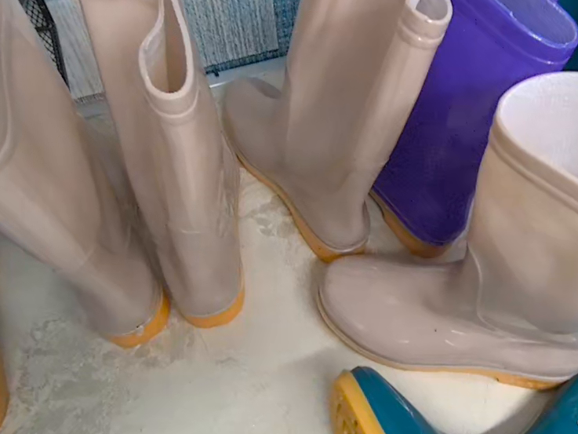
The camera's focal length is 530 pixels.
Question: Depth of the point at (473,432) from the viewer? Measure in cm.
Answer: 42.5 cm.

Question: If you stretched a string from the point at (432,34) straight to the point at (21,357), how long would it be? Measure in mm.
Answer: 419 mm.

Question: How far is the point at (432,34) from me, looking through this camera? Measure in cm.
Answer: 30.2 cm.

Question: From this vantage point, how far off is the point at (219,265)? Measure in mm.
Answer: 427 mm.

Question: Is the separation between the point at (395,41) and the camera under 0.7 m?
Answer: Yes.

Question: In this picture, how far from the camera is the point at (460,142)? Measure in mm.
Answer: 384 mm.

